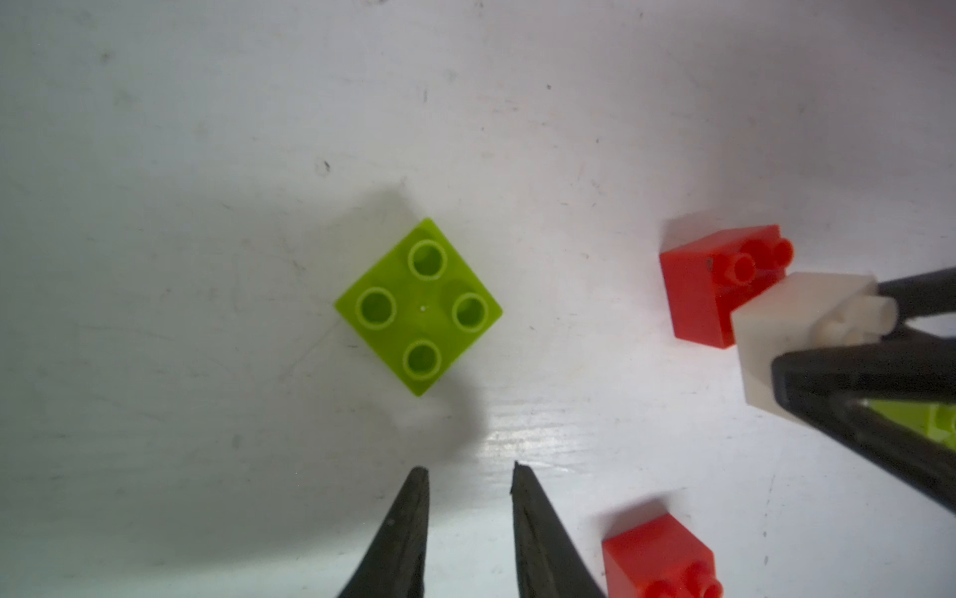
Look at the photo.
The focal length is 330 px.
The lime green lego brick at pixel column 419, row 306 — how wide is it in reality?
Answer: 0.031m.
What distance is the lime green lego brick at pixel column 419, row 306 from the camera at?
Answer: 0.084m.
